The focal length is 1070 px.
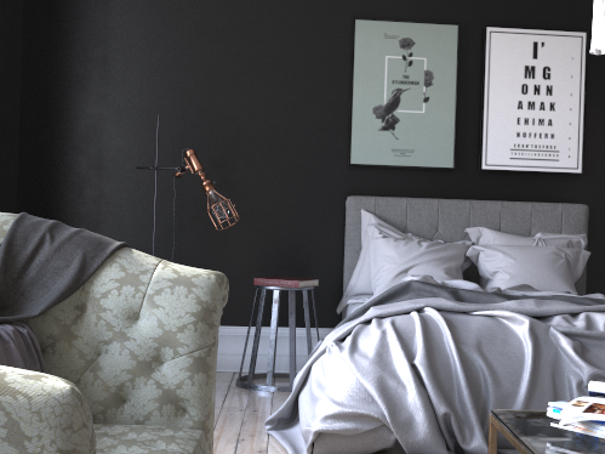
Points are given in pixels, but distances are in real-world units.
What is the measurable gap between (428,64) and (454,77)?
0.68 ft

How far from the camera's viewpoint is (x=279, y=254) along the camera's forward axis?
7.89 meters

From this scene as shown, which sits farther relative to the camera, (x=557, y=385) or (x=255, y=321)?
(x=255, y=321)

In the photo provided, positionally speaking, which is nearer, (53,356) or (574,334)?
(53,356)

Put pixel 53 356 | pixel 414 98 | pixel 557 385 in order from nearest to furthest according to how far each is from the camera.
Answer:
1. pixel 53 356
2. pixel 557 385
3. pixel 414 98

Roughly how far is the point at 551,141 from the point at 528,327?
2953mm

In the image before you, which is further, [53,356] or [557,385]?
[557,385]

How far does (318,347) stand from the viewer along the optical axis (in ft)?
19.3

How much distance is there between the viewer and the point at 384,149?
7.84 meters

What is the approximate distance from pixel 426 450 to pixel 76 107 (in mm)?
4136

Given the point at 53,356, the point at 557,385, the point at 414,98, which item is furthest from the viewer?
the point at 414,98

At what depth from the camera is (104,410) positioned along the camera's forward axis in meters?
3.75

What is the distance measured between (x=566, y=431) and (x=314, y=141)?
5.04 m

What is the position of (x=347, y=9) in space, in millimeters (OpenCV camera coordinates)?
(330, -1593, 7865)

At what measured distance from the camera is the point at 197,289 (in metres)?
3.85

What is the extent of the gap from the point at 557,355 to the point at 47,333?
8.37ft

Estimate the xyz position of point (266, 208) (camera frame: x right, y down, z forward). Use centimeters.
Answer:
(-26, -14, 788)

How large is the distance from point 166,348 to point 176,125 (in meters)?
4.28

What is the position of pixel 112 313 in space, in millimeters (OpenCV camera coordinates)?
(-646, 297, 3786)

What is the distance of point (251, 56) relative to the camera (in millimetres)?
7865

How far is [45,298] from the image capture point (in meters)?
3.72

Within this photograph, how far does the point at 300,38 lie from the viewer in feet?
25.8

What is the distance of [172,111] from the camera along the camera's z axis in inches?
310
